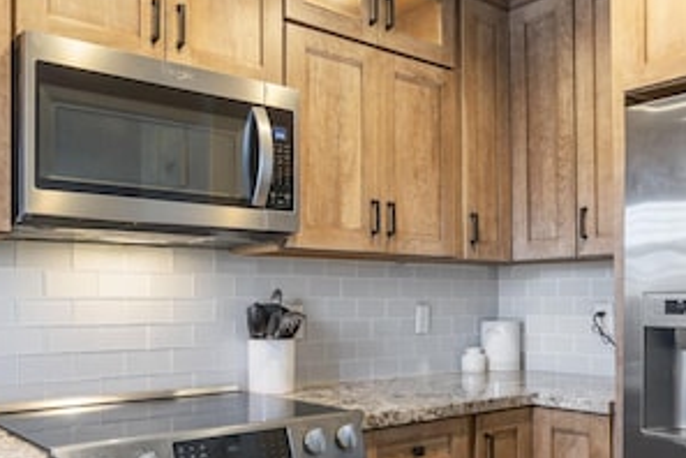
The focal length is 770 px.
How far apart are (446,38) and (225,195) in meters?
1.18

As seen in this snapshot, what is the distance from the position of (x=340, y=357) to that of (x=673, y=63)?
144cm

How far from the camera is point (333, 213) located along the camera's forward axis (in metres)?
2.44

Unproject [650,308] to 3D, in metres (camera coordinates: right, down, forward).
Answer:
(0.86, 0.23, 2.14)

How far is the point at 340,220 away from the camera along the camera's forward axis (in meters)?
2.46

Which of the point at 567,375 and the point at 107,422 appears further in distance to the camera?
the point at 567,375

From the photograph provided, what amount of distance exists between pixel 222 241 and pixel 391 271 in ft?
2.91

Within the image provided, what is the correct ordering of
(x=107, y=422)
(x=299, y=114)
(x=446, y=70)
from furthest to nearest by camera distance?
(x=446, y=70) → (x=299, y=114) → (x=107, y=422)

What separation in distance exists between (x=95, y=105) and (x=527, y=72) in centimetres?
172

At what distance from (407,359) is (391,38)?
120 cm

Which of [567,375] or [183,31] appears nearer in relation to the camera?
[183,31]

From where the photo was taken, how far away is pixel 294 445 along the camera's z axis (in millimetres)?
1830

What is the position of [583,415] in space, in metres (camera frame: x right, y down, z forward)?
(0.76, 0.59, 2.38)

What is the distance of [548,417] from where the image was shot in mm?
2479

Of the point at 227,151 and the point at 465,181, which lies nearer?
the point at 227,151

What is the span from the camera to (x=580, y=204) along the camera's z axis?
109 inches

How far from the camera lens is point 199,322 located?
246 centimetres

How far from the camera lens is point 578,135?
280cm

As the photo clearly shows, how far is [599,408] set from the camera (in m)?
2.33

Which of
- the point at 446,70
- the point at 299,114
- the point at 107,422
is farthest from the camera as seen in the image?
the point at 446,70

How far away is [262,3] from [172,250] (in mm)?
791

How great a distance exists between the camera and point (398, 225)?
2627 mm

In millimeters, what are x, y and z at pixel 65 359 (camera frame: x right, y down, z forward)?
(-797, 377, 2180)
